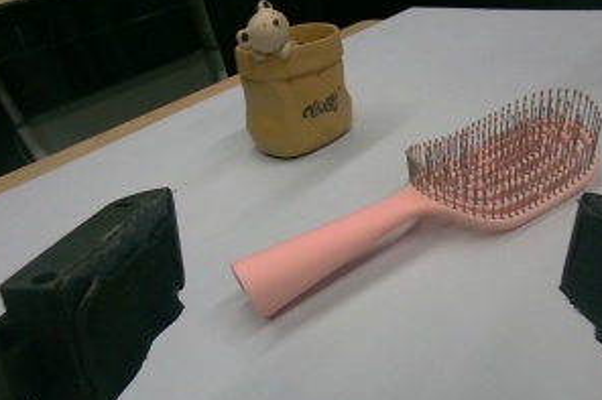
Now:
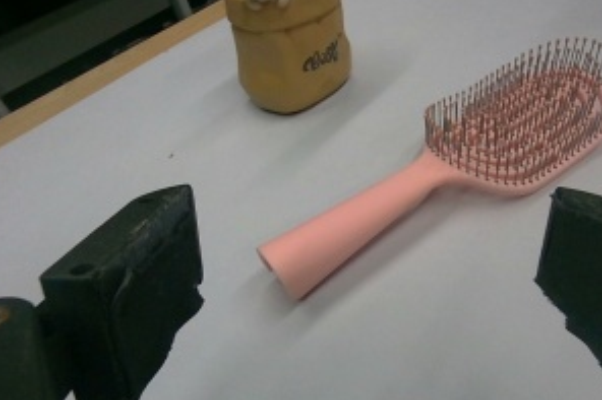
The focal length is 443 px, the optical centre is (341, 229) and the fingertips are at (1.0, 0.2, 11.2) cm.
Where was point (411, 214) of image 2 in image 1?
[391, 245]
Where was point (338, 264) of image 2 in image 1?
[310, 286]
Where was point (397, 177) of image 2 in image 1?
[376, 207]
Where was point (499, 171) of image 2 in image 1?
[477, 205]
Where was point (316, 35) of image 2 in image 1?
[316, 86]
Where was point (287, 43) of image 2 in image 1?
[288, 91]
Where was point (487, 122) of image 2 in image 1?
[469, 162]
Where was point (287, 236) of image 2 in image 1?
[261, 254]
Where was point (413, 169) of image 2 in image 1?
[393, 200]
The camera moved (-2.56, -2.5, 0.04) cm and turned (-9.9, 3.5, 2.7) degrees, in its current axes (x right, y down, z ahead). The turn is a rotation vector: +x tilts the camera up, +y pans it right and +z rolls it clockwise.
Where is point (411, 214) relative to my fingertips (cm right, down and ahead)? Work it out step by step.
Same point in image 1: (391, 245)
Lens distortion: small
Without the rotation = (391, 245) rotated by (9.9, -3.5, -2.7) degrees = (363, 166)
Disparity in x = 363 - 411 = -48 px
Pixels from centre = 363 - 341 = 22 px
Depth = (focal length × move right - pixels from centre × move ahead) / disparity = (443 × (-2.56) - 22 × 0.04) / (-48) = (-1134.08 - 0.88) / (-48) = -1134.96 / (-48) = 23.6 cm
Right of the camera = (x - centre x) × depth / focal length = (411 - 341) × 23.6 / 443 = 3.7 cm
Down from the camera = (y - centre y) × depth / focal length = (214 - 229) × 23.6 / 443 = -0.8 cm
Offset = (right, down, depth) - fingertips = (3.7, -0.8, 23.6) - (1.0, 0.2, 11.2) = (2.7, -1.0, 12.4) cm
Between the fingers? no
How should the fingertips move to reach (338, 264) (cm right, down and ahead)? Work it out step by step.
Same point in image 1: (310, 286)
Lens distortion: small
Without the rotation = (310, 286) rotated by (9.9, -3.5, -2.7) degrees = (284, 211)
Disparity in x = 284 - 338 = -54 px
Pixels from centre = 284 - 341 = -57 px
Depth = (focal length × move right - pixels from centre × move ahead) / disparity = (443 × (-2.56) - (-57) × 0.04) / (-54) = (-1134.08 - (-2.28)) / (-54) = -1131.8 / (-54) = 21.0 cm
Right of the camera = (x - centre x) × depth / focal length = (338 - 341) × 21.0 / 443 = -0.1 cm
Down from the camera = (y - centre y) × depth / focal length = (264 - 229) × 21.0 / 443 = 1.7 cm
Offset = (right, down, depth) - fingertips = (-0.1, 1.7, 21.0) - (1.0, 0.2, 11.2) = (-1.1, 1.5, 9.8) cm
Between the fingers? no
